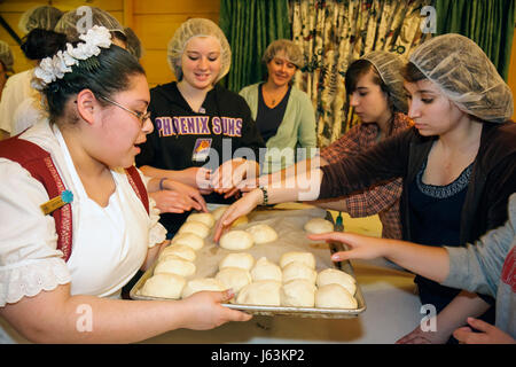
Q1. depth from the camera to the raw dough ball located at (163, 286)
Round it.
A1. 104 centimetres.

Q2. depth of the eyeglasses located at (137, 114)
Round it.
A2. 98 centimetres.

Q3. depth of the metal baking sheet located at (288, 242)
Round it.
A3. 131 centimetres.

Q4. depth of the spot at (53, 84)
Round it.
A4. 95 centimetres.

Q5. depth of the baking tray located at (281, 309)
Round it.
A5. 93 centimetres.

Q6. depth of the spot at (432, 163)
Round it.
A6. 125 centimetres.

